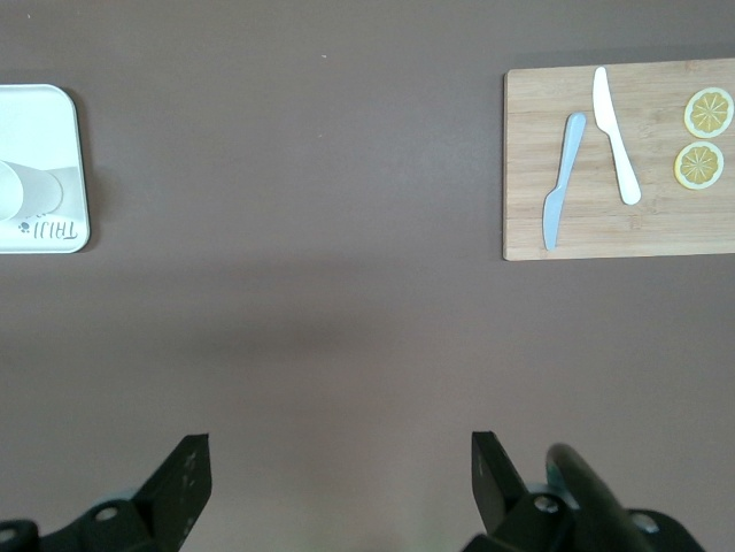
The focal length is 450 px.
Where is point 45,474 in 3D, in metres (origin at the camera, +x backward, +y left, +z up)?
(-0.681, 0.502, -0.304)

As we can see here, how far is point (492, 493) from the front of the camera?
12.2cm

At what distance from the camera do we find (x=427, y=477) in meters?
0.657

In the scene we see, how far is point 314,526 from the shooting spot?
678 millimetres

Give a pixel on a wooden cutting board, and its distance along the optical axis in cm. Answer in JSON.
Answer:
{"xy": [655, 224], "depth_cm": 57.1}

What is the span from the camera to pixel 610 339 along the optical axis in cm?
61.1

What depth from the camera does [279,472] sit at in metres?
0.665

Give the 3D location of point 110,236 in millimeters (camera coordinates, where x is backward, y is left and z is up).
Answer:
(-615, 361, 58)

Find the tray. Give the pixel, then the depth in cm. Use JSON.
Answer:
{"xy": [52, 115], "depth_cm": 58.4}

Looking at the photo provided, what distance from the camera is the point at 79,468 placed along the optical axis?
67.7cm

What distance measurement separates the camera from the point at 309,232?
603 mm

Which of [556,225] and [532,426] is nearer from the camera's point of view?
[556,225]

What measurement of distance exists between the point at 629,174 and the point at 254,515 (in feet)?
2.364

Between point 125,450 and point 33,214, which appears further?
point 125,450

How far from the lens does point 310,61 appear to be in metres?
0.566

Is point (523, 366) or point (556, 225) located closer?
point (556, 225)

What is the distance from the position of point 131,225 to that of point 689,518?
2.983ft

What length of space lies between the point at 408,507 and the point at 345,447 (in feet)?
0.444

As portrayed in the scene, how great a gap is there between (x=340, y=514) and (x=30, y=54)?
771mm
